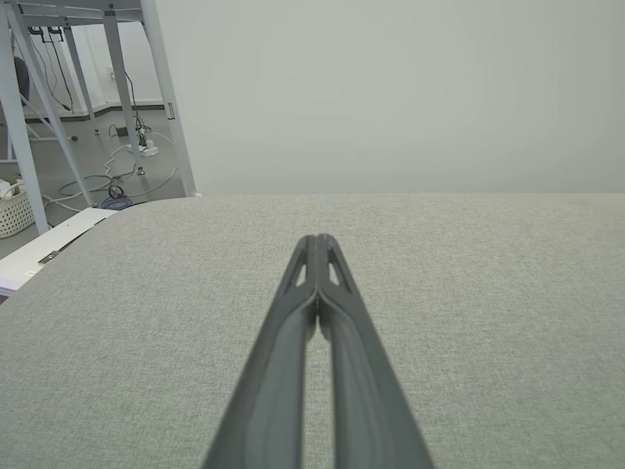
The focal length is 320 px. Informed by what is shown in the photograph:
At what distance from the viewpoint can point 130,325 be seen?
0.896 ft

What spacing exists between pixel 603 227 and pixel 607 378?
24.2cm

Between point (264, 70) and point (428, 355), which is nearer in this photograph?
point (428, 355)

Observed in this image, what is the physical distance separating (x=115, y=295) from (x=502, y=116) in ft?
2.385

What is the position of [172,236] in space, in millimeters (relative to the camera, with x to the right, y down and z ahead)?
(-176, 2, 393)

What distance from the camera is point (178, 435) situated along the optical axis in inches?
7.94

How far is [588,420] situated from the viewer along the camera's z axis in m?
0.200

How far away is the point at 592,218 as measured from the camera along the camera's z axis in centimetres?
40.2

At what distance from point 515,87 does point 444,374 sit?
2.004 feet

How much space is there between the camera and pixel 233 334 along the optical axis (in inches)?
10.27

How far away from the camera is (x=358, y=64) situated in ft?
1.948

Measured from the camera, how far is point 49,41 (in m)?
1.924

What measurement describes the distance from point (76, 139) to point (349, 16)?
92.60 inches

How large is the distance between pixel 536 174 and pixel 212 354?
2.495 feet

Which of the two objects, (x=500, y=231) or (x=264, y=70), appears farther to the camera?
(x=264, y=70)

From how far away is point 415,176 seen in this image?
2.345 ft

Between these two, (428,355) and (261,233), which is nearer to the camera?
(428,355)

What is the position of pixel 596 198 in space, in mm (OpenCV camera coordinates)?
(421, -53, 466)

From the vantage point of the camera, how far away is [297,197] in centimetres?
49.2

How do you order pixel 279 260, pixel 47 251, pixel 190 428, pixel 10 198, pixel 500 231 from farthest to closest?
pixel 10 198, pixel 47 251, pixel 500 231, pixel 279 260, pixel 190 428

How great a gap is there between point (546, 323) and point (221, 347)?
0.264m

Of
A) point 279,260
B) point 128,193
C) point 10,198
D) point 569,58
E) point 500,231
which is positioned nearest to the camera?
point 279,260

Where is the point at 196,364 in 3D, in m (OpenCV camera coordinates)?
(-0.088, 0.099, 0.240)
